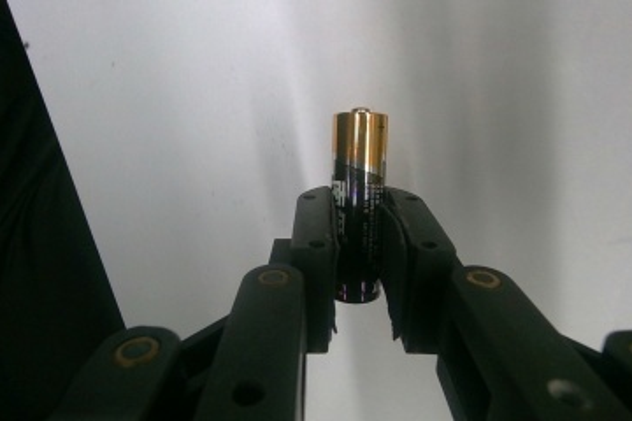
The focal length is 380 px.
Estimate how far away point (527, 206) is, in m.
0.16
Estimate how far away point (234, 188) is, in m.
0.15
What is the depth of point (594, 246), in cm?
16.4
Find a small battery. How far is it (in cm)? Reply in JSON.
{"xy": [360, 125], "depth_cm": 9.6}
